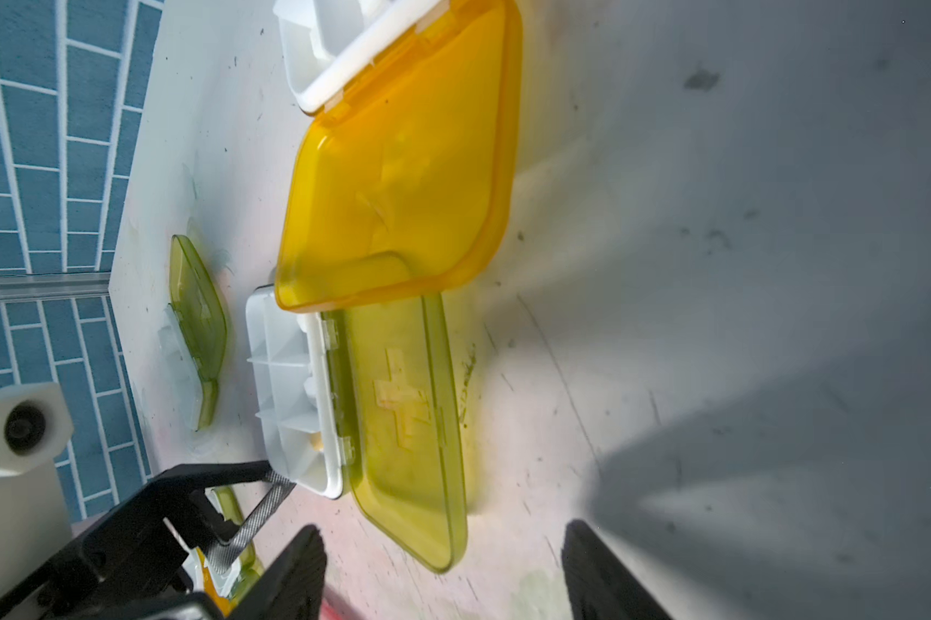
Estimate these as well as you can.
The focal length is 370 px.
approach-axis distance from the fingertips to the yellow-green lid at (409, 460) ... 1.4 in.
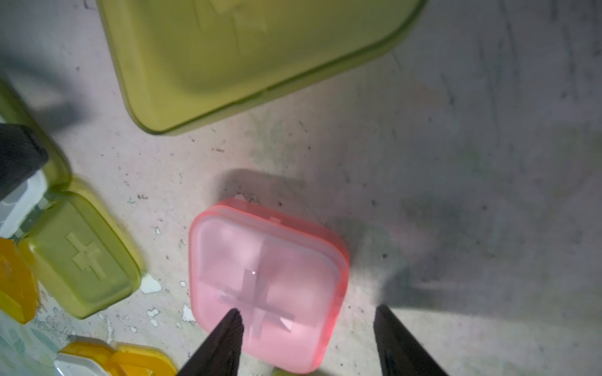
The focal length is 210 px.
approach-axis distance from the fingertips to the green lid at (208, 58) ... 1.2 in.
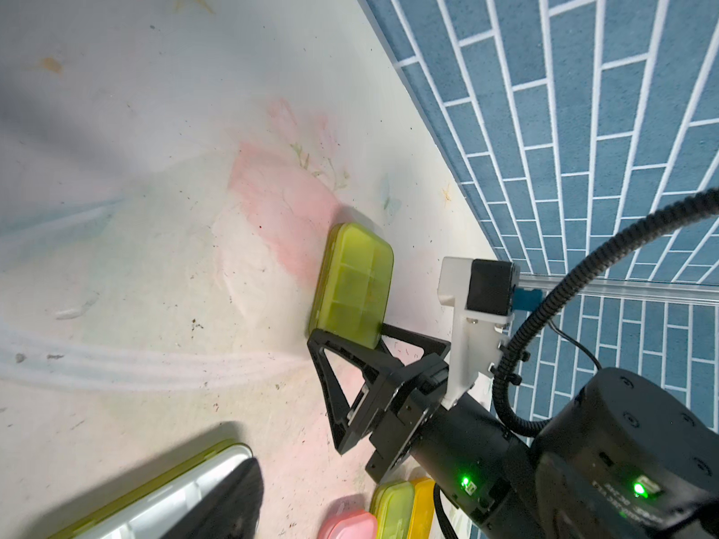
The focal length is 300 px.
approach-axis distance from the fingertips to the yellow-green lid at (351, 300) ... 6.3 in.
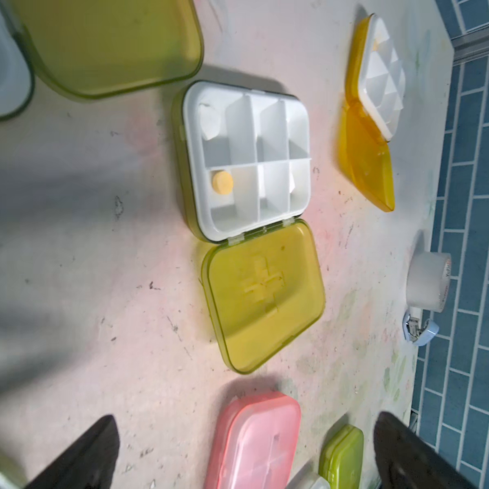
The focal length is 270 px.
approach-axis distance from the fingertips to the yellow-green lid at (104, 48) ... 2.5 in.
